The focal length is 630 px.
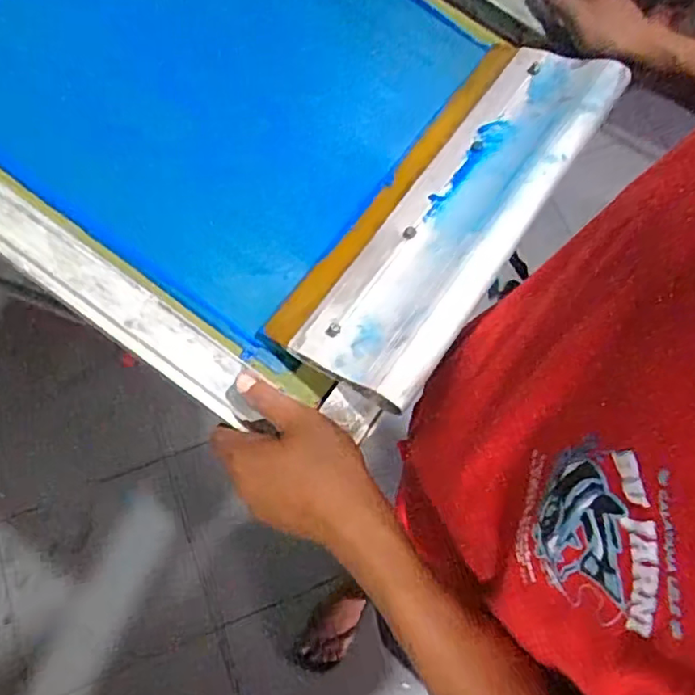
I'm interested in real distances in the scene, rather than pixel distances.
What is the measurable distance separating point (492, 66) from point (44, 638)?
1442 mm

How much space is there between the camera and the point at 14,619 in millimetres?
1373

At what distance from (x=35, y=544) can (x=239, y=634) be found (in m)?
0.517

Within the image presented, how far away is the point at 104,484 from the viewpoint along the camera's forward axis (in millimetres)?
1525

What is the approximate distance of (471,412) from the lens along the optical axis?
39.5 cm

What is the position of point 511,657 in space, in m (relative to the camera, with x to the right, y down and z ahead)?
(0.092, 0.173, 0.351)

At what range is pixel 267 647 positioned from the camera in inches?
54.37

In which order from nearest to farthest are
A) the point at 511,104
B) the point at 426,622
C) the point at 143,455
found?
the point at 426,622, the point at 511,104, the point at 143,455

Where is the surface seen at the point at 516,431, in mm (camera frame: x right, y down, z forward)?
(93, 46, 345)

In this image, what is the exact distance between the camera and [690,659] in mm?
216

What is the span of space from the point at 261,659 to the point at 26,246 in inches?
47.10

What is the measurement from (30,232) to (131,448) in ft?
3.969

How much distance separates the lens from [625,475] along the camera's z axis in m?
0.247

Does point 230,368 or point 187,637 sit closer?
point 230,368

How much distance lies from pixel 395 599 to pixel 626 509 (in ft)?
0.557

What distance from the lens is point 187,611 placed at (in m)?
1.430

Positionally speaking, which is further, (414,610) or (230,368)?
(230,368)

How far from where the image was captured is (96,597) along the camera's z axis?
4.714 ft

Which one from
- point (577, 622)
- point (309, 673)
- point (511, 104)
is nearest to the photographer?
point (577, 622)

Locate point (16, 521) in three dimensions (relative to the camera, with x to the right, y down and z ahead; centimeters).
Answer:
(-76.1, 40.1, 144.2)

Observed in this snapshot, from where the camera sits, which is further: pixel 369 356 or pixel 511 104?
pixel 511 104

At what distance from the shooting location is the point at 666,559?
227 mm

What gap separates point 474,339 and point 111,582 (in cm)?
134.0
